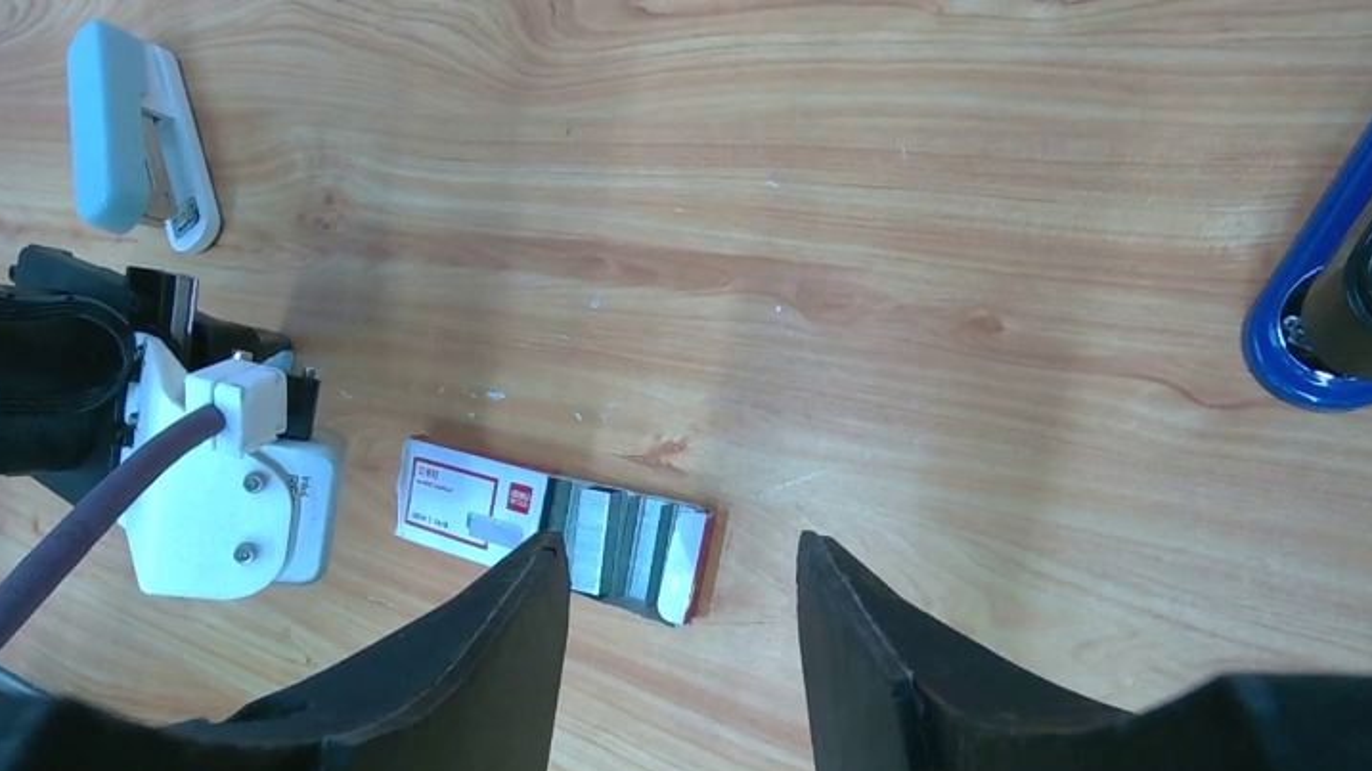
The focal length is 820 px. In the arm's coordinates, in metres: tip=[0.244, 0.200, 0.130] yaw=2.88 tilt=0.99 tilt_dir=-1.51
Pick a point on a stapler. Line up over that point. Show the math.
Stapler: at (1361, 249)
Going straight down, the gripper lands at: (832, 524)
Gap right in the image ~ 0.119 m
Gap up in the image ~ 0.056 m
Image right, in the arm's axes = (cos(yaw), sin(yaw)) = (cos(2.88), sin(2.88)) = (-0.966, 0.259)
Image up, in the arm's axes = (-sin(yaw), cos(yaw)) = (-0.259, -0.966)
Move = gap right * image right + gap up * image up = 0.119 * (-0.966, 0.259) + 0.056 * (-0.259, -0.966) = (-0.129, -0.023) m
Goal = tip + move = (0.244, 0.200) + (-0.129, -0.023) = (0.115, 0.177) m
Distance to move = sqrt((-0.129)**2 + (-0.023)**2) = 0.131 m
Lined up already (within 0.02 m)? 0.131 >= 0.02, so no
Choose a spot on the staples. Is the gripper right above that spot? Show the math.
Staples: at (634, 546)
Going straight down, the gripper lands at: (832, 524)
Gap right in the image ~ -0.067 m
Gap up in the image ~ -0.008 m
Image right, in the arm's axes = (cos(yaw), sin(yaw)) = (cos(2.88), sin(2.88)) = (-0.966, 0.259)
Image up, in the arm's axes = (-sin(yaw), cos(yaw)) = (-0.259, -0.966)
Move = gap right * image right + gap up * image up = -0.067 * (-0.966, 0.259) + (-0.008) * (-0.259, -0.966) = (0.067, -0.010) m
Goal = tip + move = (0.244, 0.200) + (0.067, -0.010) = (0.311, 0.190) m
Distance to move = sqrt(0.067**2 + (-0.010)**2) = 0.068 m
Lined up (within 0.02 m)? 0.068 >= 0.02, so no
